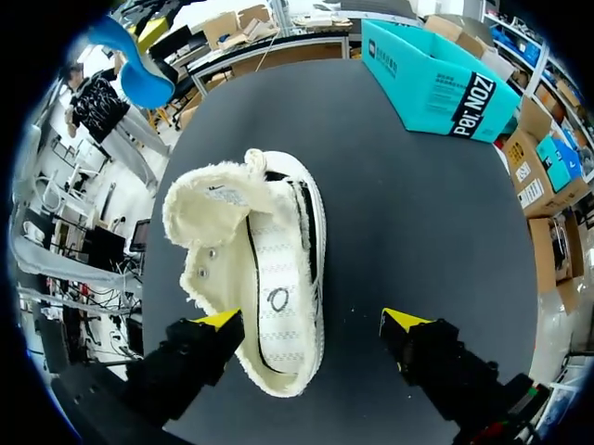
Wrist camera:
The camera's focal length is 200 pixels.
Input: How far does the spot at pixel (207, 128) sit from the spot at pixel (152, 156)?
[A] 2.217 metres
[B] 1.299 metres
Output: [A] 2.217 metres
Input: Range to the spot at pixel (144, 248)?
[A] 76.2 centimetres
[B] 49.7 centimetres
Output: [A] 76.2 centimetres
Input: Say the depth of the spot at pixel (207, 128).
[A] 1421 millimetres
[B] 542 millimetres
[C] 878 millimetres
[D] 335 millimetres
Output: [D] 335 millimetres
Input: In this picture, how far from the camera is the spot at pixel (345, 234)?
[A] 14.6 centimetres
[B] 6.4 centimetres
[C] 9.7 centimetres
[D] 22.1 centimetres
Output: [D] 22.1 centimetres
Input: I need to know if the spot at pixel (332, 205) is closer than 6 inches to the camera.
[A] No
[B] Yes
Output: [A] No
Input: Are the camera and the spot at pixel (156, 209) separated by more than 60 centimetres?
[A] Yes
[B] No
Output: [B] No
